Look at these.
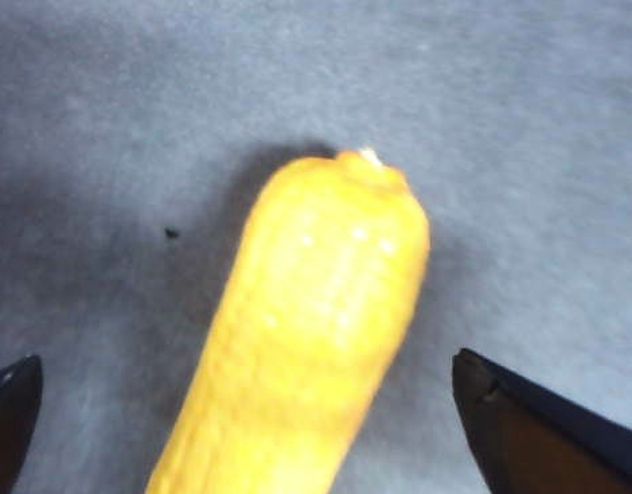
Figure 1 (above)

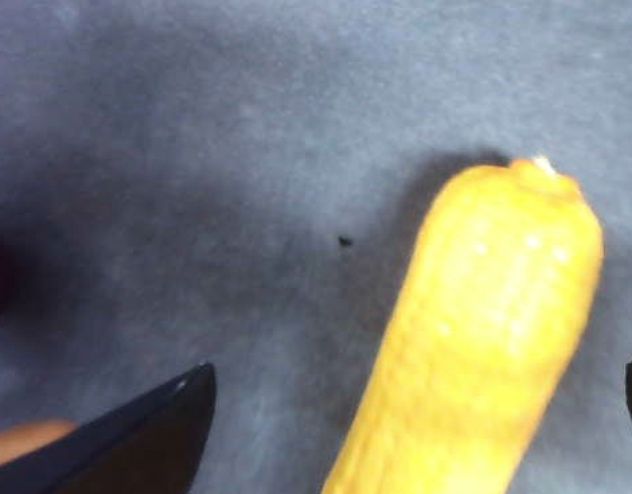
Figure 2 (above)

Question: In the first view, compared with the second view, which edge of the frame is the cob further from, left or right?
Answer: right

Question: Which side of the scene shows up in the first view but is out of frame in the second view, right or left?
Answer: right

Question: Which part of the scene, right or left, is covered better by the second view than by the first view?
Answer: left

